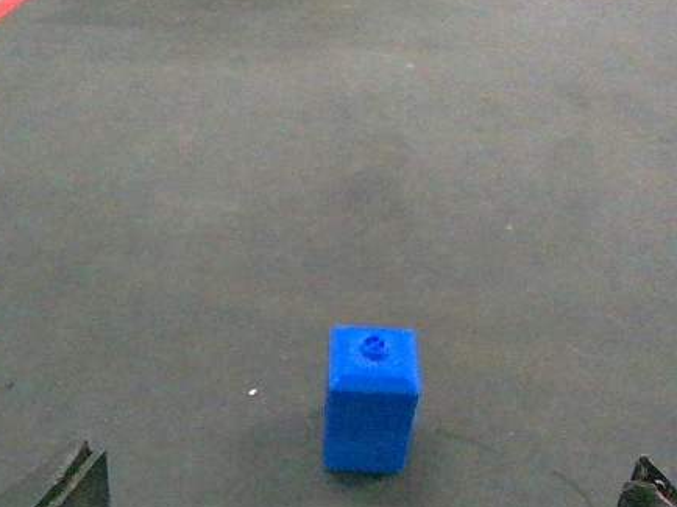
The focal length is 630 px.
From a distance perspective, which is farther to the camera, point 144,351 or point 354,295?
point 354,295

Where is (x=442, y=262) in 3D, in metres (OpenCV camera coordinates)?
(0.082, 0.008, 0.510)

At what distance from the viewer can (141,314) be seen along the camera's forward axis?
17.20 inches

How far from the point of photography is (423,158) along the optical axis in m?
0.666

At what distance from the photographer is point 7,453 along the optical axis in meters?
0.335

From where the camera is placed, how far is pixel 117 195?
1.861 feet

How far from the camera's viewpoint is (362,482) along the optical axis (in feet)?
1.095

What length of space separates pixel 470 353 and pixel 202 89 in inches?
20.58

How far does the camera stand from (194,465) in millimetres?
336

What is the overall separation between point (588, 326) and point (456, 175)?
0.235 meters

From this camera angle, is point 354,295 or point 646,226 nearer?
point 354,295

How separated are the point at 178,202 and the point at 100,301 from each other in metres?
0.146

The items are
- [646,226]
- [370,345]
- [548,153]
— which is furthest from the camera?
[548,153]

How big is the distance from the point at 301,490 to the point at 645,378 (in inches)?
9.52

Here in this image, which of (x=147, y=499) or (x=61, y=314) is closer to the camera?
(x=147, y=499)

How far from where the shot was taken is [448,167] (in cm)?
65.2

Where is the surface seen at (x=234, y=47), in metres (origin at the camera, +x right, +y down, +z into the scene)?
(-0.150, -0.294, 0.924)

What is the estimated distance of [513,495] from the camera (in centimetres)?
33.3

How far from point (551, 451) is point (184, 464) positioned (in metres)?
0.209

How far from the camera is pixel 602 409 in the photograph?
38.9 cm

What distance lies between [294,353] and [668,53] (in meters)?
0.883

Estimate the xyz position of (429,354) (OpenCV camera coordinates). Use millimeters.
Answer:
(60, 68, 419)

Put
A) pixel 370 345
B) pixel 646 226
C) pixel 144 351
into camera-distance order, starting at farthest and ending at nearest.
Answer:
1. pixel 646 226
2. pixel 144 351
3. pixel 370 345
